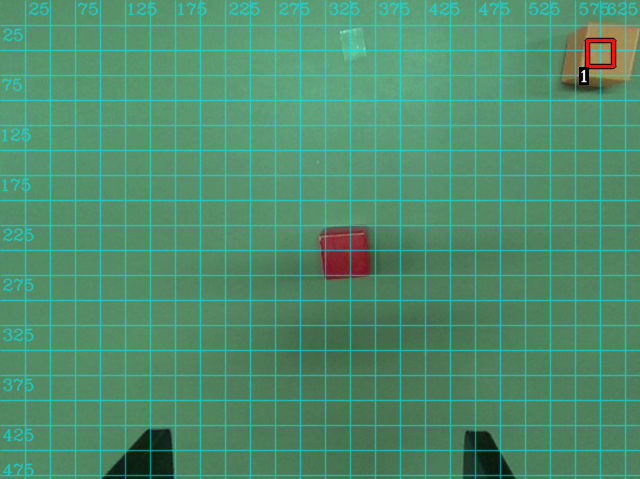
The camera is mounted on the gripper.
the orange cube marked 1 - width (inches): 2.5
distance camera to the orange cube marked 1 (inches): 18.3
